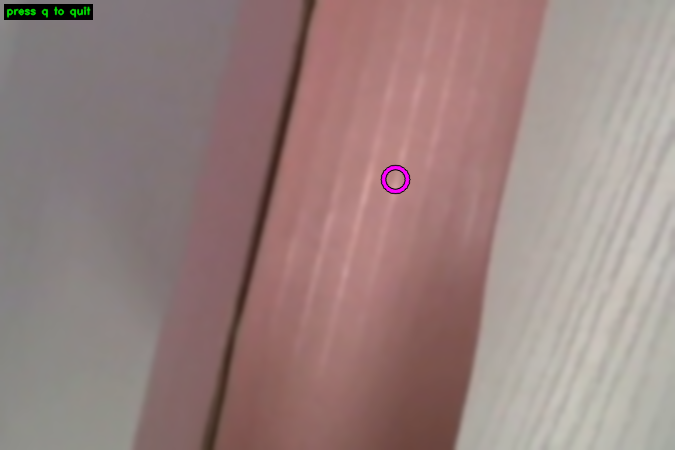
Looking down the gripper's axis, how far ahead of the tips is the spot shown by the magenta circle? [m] The spot shown by the magenta circle is 0.017 meters ahead.
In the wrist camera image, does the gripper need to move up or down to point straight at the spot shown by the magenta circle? I'd say up.
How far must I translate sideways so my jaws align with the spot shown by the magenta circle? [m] Roughly 0.006 meters to the right for the spot shown by the magenta circle.
